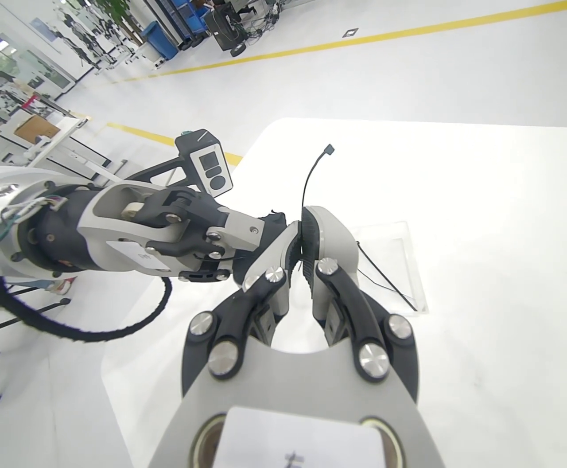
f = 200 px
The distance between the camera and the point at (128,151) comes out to 2.72 m.
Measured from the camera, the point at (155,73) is 4.05 m away.
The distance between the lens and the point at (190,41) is 3.90 m.
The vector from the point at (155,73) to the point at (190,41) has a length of 0.96 m.
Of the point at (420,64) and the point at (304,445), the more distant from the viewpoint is the point at (420,64).
